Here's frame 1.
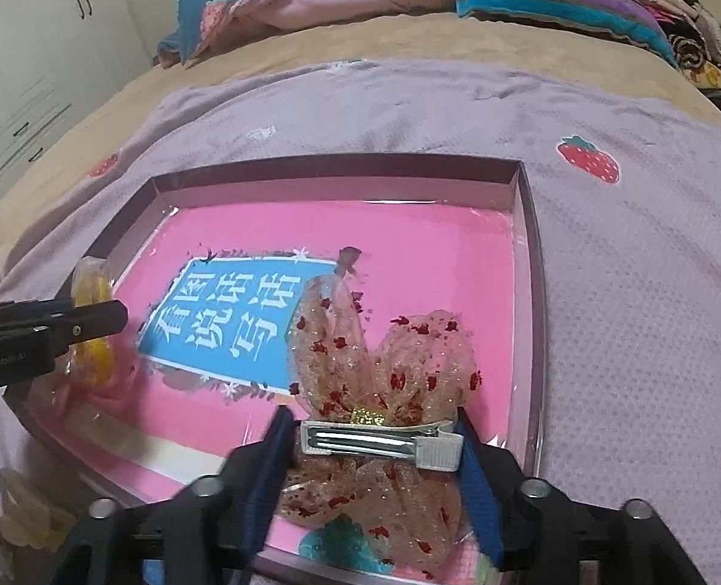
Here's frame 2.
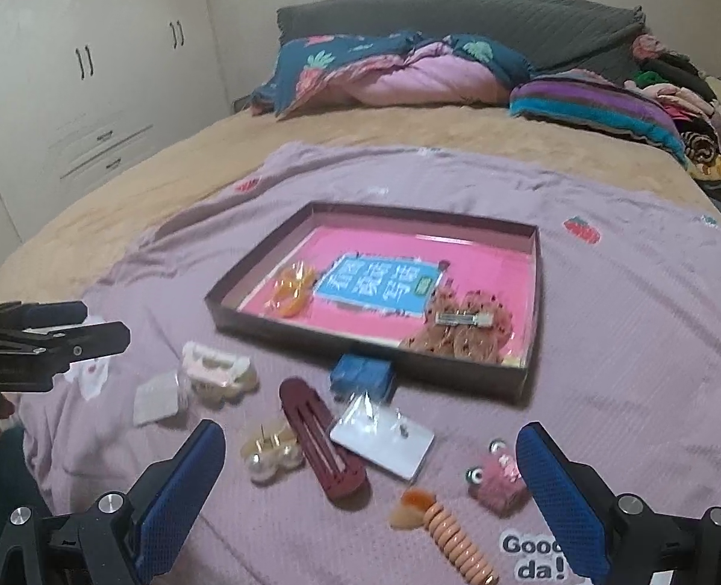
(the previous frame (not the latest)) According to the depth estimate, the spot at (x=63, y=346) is 137 millimeters from the camera.
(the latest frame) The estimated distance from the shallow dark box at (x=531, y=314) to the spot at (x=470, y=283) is 91 millimeters.
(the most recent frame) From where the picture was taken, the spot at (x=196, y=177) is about 866 millimeters away.
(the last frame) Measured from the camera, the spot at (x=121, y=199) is 870 millimeters away.
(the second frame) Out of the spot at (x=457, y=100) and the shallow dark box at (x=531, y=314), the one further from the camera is the spot at (x=457, y=100).
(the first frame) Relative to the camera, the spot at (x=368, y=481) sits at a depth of 100 millimeters.
